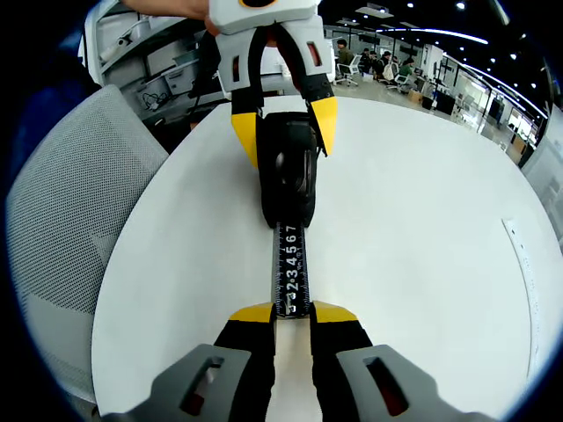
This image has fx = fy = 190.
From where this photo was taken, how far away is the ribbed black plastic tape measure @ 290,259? About 13.4 centimeters.
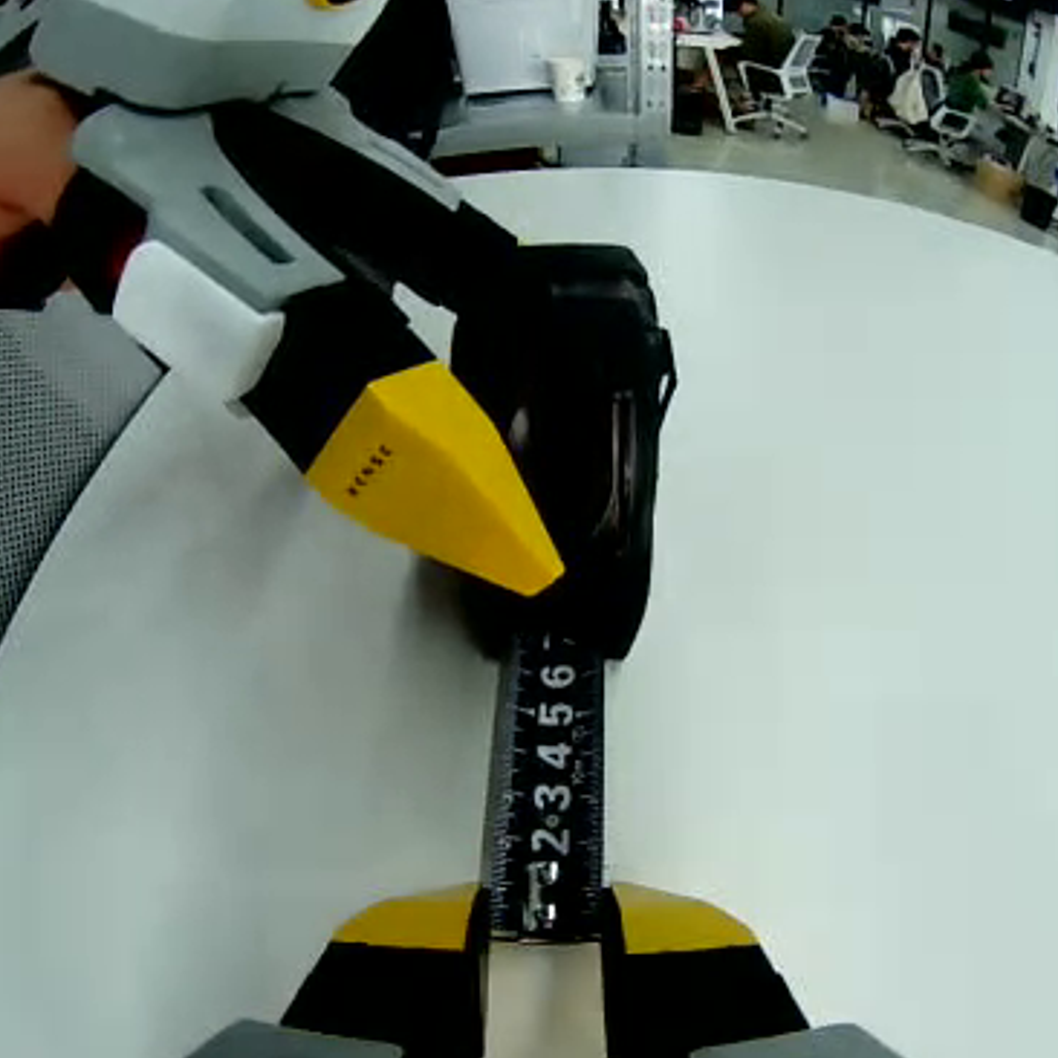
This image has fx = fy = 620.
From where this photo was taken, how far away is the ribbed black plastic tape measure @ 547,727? About 13.4 centimeters.
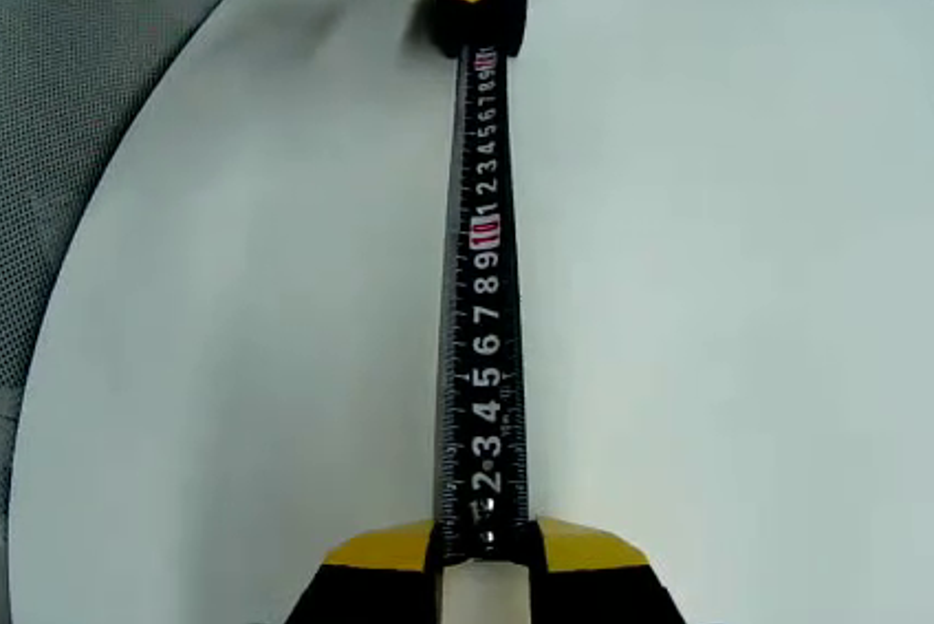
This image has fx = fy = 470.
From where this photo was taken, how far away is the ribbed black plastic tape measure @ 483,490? About 11.5 centimeters.
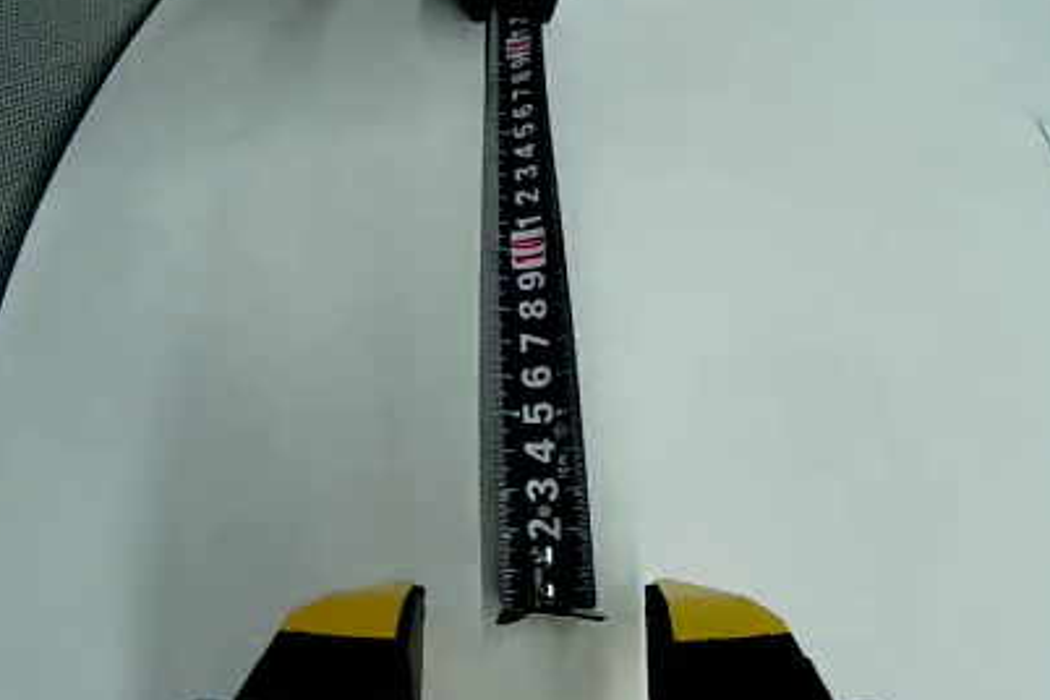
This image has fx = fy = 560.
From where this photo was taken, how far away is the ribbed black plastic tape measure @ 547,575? About 12.0 centimeters.
